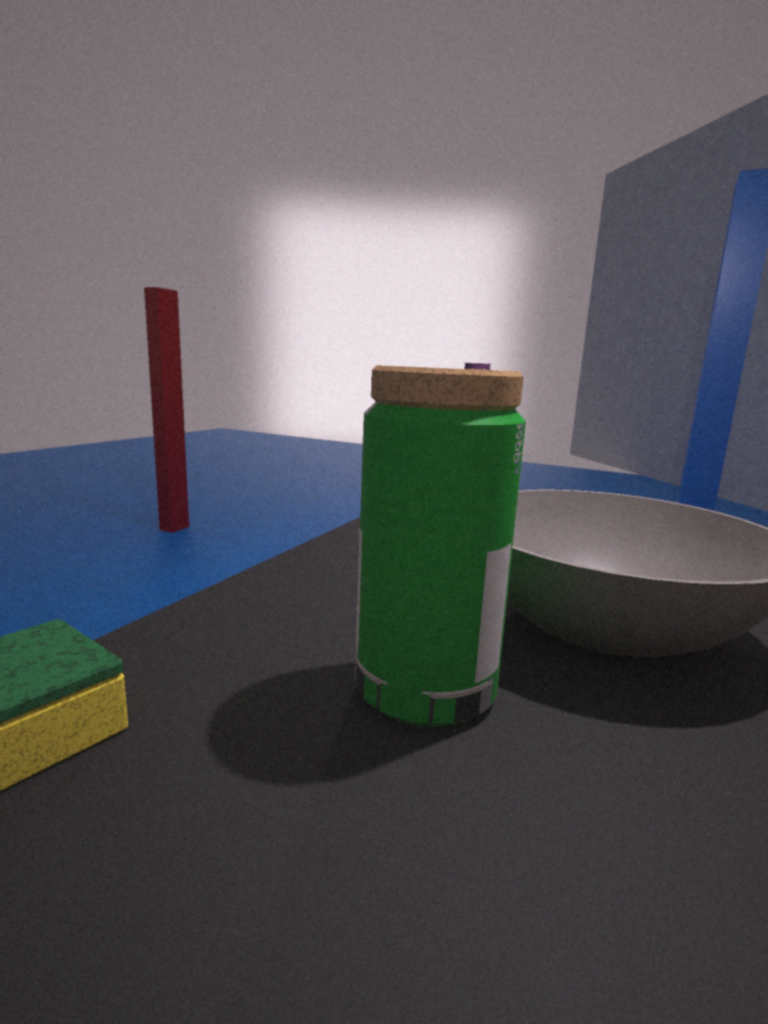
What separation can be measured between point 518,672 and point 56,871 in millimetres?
213

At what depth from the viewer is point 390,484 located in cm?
22.0

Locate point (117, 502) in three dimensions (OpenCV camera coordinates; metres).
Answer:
(-1.454, -0.052, 3.028)

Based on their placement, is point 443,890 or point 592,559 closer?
point 443,890

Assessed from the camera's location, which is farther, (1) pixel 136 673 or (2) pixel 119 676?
(1) pixel 136 673

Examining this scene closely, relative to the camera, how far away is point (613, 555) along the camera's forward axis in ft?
1.356

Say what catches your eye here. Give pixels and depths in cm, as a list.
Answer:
- jar (436, 539): 21.7 cm

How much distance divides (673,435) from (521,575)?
4520mm

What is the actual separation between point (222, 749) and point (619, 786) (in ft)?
0.518

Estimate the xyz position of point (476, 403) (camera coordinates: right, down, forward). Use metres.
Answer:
(0.035, -0.041, 0.208)

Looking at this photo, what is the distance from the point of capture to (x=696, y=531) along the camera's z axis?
15.26 inches

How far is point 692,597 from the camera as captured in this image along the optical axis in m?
0.251

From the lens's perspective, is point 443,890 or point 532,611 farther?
point 532,611

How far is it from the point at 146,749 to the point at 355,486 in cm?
346.6

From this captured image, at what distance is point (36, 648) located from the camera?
23.2 cm

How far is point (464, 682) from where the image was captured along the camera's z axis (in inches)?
9.30

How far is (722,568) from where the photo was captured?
1.187ft

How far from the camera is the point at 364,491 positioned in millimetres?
237
